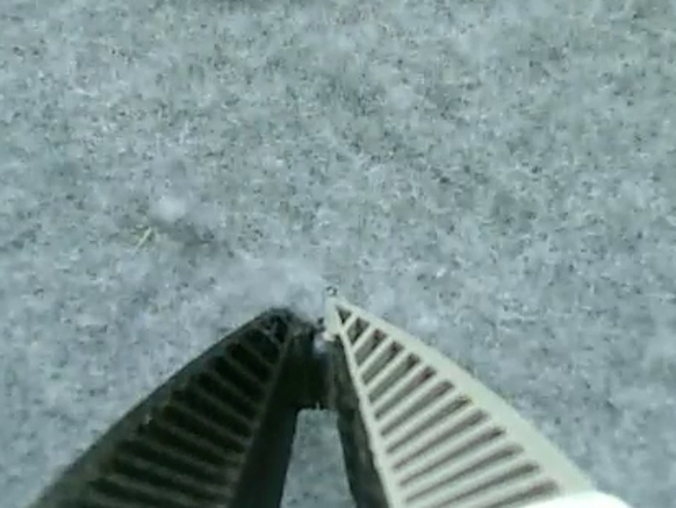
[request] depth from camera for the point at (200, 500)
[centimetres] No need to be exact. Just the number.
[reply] 9
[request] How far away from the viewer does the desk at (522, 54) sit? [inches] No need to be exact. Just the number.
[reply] 6
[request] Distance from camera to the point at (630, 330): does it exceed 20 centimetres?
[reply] no
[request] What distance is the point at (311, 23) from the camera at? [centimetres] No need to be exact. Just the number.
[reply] 14
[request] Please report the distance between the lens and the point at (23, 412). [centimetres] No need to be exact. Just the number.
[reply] 14
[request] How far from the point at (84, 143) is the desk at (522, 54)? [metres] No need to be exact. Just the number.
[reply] 0.09
